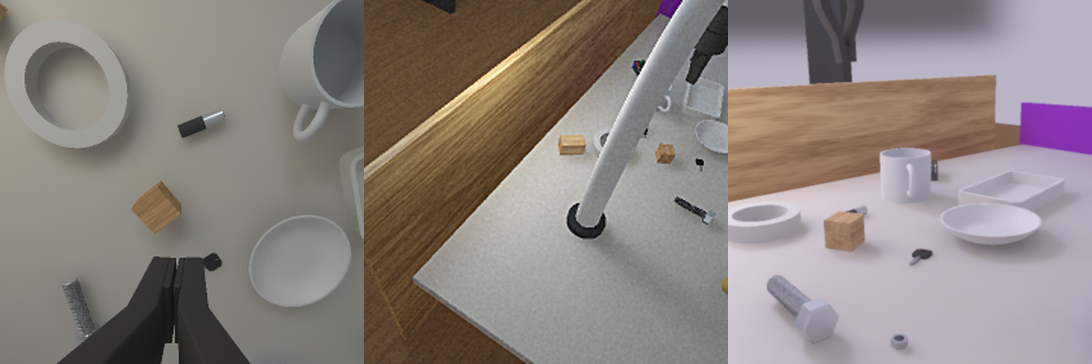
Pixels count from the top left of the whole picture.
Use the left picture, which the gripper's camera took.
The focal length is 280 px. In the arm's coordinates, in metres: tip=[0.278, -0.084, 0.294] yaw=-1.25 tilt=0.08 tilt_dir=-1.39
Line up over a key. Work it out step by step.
Key: pixel (211, 262)
Going straight down, the gripper lands at: (182, 174)
Offset right in the picture ≈ 0.037 m
Offset up in the picture ≈ -0.114 m
Picture right, in the arm's axes = (cos(yaw), sin(yaw)) = (cos(-1.25), sin(-1.25)) = (0.315, -0.949)
Picture up, in the arm's axes = (-sin(yaw), cos(yaw)) = (0.949, 0.315)
Move = offset right · picture right + offset up · picture up = 0.037 · (0.315, -0.949) + (-0.114) · (0.949, 0.315) = (-0.097, -0.071) m
Goal = tip + move = (0.278, -0.084) + (-0.097, -0.071) = (0.181, -0.155) m
Distance to move = √((-0.097)² + (-0.071)²) = 0.120 m
Lined up to begin with (within 0.02 m)? 0.120 ≥ 0.02, so no
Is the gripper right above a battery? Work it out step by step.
Battery: pixel (201, 123)
Going straight down, the gripper lands at: (182, 174)
Offset right in the picture ≈ 0.021 m
Offset up in the picture ≈ 0.056 m
Picture right, in the arm's axes = (cos(yaw), sin(yaw)) = (cos(-1.25), sin(-1.25)) = (0.315, -0.949)
Picture up, in the arm's axes = (-sin(yaw), cos(yaw)) = (0.949, 0.315)
Move = offset right · picture right + offset up · picture up = 0.021 · (0.315, -0.949) + 0.056 · (0.949, 0.315) = (0.060, -0.002) m
Goal = tip + move = (0.278, -0.084) + (0.060, -0.002) = (0.338, -0.086) m
Distance to move = √(0.060² + (-0.002)²) = 0.060 m
Lined up (within 0.02 m)? 0.060 ≥ 0.02, so no
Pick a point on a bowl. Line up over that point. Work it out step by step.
Bowl: pixel (299, 260)
Going straight down, the gripper lands at: (182, 174)
Offset right in the picture ≈ 0.155 m
Offset up in the picture ≈ -0.116 m
Picture right, in the arm's axes = (cos(yaw), sin(yaw)) = (cos(-1.25), sin(-1.25)) = (0.315, -0.949)
Picture up, in the arm's axes = (-sin(yaw), cos(yaw)) = (0.949, 0.315)
Move = offset right · picture right + offset up · picture up = 0.155 · (0.315, -0.949) + (-0.116) · (0.949, 0.315) = (-0.061, -0.184) m
Goal = tip + move = (0.278, -0.084) + (-0.061, -0.184) = (0.217, -0.268) m
Distance to move = √((-0.061)² + (-0.184)²) = 0.194 m
Lined up to begin with (within 0.02 m)? 0.194 ≥ 0.02, so no
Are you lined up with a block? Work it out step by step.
Block: pixel (157, 208)
Going straight down, the gripper lands at: (182, 174)
Offset right in the picture ≈ -0.027 m
Offset up in the picture ≈ -0.029 m
Picture right, in the arm's axes = (cos(yaw), sin(yaw)) = (cos(-1.25), sin(-1.25)) = (0.315, -0.949)
Picture up, in the arm's axes = (-sin(yaw), cos(yaw)) = (0.949, 0.315)
Move = offset right · picture right + offset up · picture up = -0.027 · (0.315, -0.949) + (-0.029) · (0.949, 0.315) = (-0.036, 0.016) m
Goal = tip + move = (0.278, -0.084) + (-0.036, 0.016) = (0.242, -0.068) m
Distance to move = √((-0.036)² + 0.016²) = 0.039 m
Lined up (within 0.02 m)? 0.039 ≥ 0.02, so no
